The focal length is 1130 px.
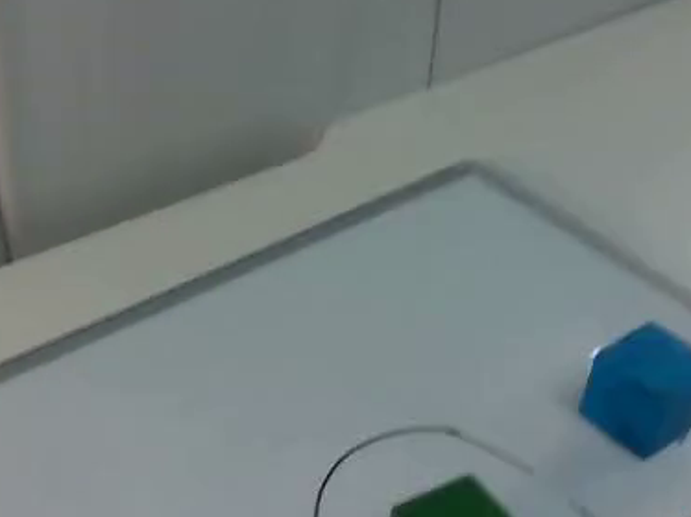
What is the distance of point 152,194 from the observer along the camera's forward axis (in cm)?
85.8

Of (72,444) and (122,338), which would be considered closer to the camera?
(72,444)

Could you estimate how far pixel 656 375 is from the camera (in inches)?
24.62

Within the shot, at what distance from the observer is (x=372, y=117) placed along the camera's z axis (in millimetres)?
947

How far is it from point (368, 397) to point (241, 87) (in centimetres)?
29.6

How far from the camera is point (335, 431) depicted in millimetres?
646

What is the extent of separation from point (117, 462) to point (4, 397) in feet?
0.28

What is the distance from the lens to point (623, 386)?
633 millimetres

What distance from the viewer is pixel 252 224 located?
32.06 inches

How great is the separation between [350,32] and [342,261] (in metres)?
0.22

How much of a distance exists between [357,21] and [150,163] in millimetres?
200

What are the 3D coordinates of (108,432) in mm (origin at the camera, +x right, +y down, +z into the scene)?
(-134, 99, 635)

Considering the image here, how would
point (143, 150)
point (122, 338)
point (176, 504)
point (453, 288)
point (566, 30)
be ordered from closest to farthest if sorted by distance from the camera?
point (176, 504), point (122, 338), point (453, 288), point (143, 150), point (566, 30)

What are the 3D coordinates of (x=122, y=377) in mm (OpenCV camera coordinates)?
(-133, 71, 670)

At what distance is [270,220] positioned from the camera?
818mm

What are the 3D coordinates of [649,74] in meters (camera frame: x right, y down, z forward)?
(0.272, -0.164, 1.036)

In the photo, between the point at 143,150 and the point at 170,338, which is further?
the point at 143,150

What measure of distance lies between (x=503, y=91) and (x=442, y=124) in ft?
0.27

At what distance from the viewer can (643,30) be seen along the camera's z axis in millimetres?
1109

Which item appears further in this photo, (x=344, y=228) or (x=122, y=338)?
(x=344, y=228)

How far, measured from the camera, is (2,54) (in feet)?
2.32

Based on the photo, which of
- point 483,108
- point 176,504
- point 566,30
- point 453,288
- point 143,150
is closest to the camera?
point 176,504
